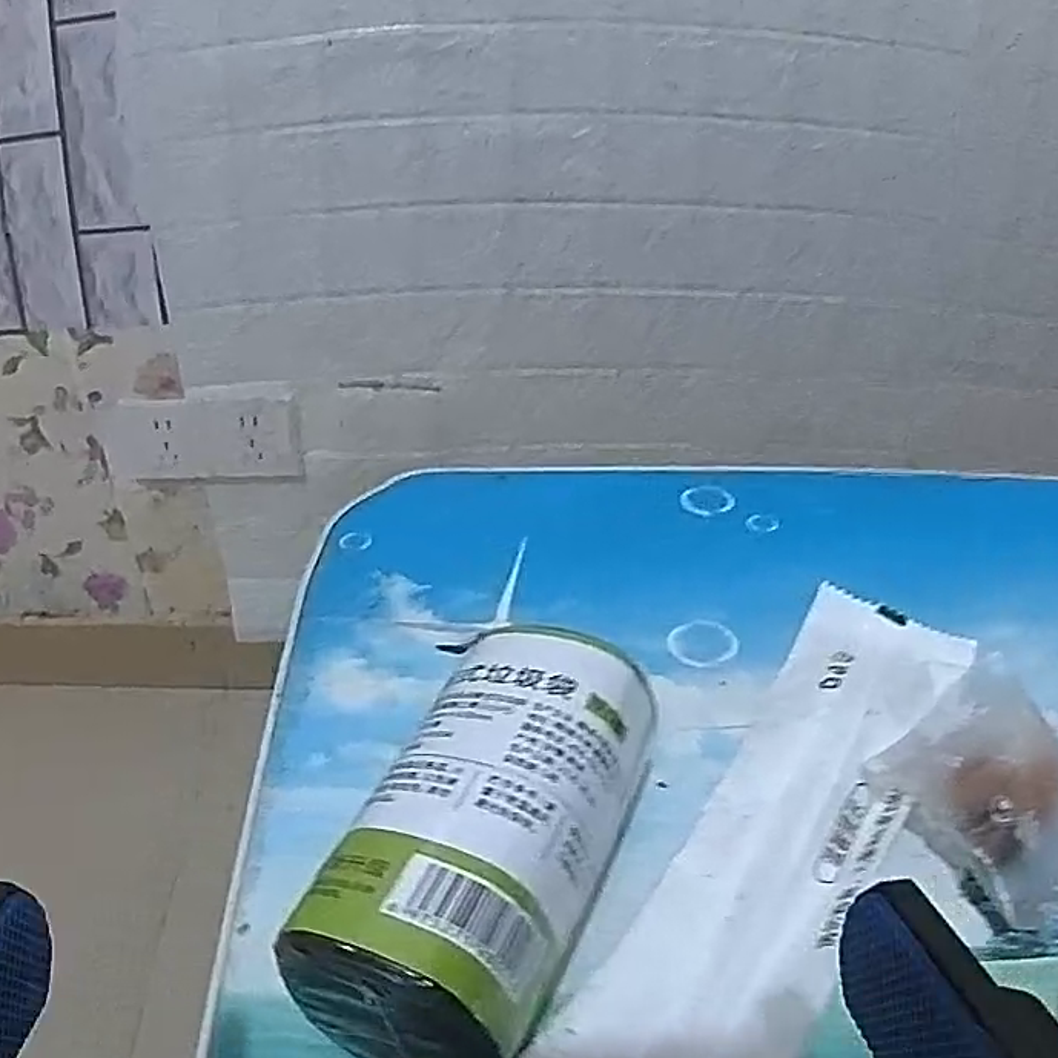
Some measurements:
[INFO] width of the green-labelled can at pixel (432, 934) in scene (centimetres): 4.6
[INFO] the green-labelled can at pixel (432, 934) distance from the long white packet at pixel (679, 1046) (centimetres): 5.5
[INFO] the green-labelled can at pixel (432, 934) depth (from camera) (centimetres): 14.9
